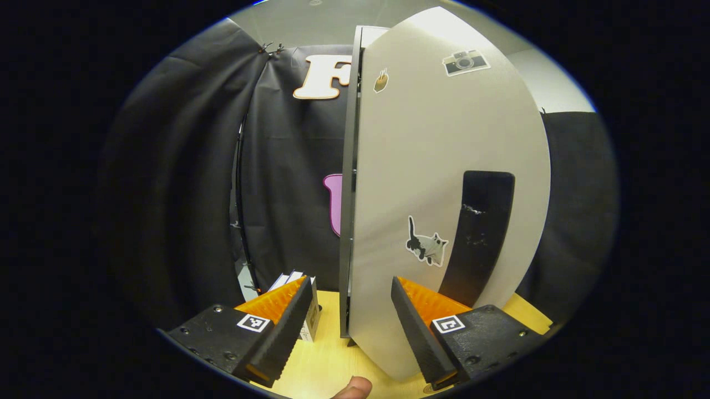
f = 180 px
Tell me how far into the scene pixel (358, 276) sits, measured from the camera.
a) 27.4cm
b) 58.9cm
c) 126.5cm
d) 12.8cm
a
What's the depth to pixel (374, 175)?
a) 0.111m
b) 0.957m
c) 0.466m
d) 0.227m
d
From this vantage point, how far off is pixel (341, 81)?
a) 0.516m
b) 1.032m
a
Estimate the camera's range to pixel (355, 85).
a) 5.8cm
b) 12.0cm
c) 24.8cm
c
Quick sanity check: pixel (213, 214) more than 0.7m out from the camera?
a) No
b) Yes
a
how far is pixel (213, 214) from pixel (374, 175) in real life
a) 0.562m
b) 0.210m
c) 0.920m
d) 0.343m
a
